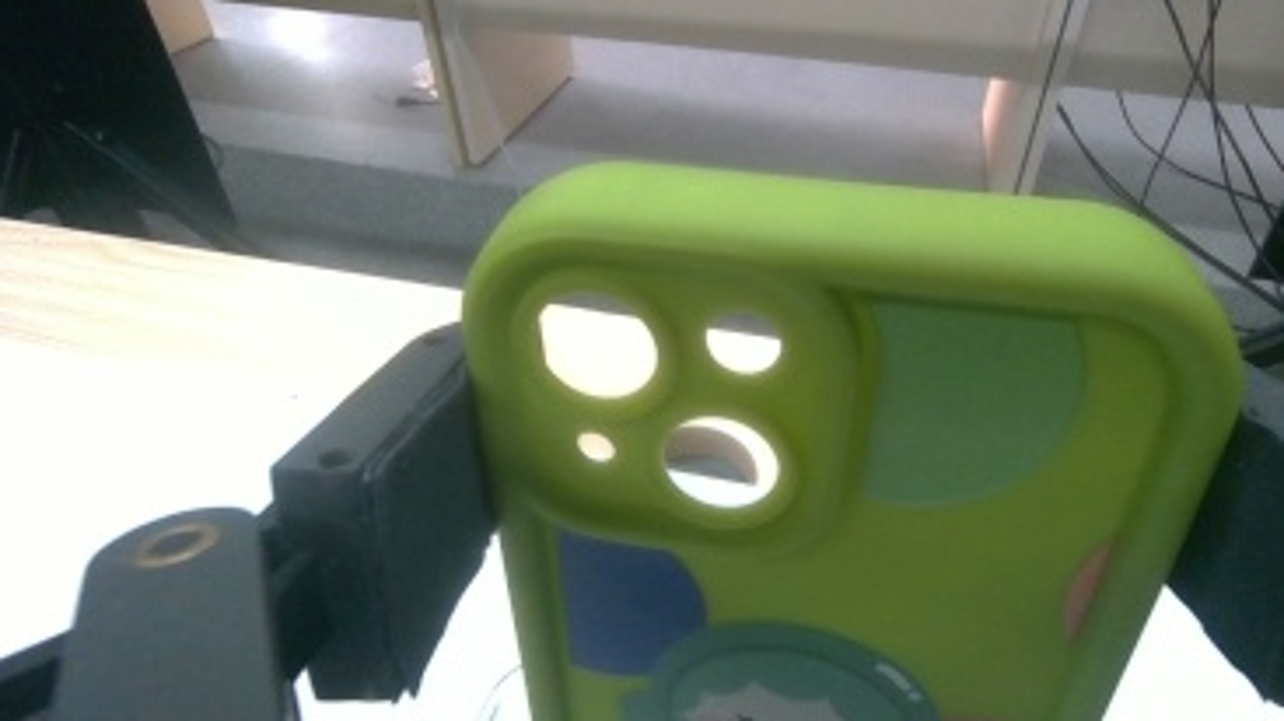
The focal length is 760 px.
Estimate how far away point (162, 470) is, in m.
0.264
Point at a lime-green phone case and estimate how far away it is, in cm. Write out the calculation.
Location: (865, 463)
Edges: (488, 444), (1222, 444)
Size in the image = 1222 - 488 = 734 px
Real size ≈ 7.6 cm
Distance from the camera = focal length · real size / size in the image = 760 · 7.6 / 734 = 7.9 cm
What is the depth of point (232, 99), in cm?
202.3
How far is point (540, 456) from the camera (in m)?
0.085
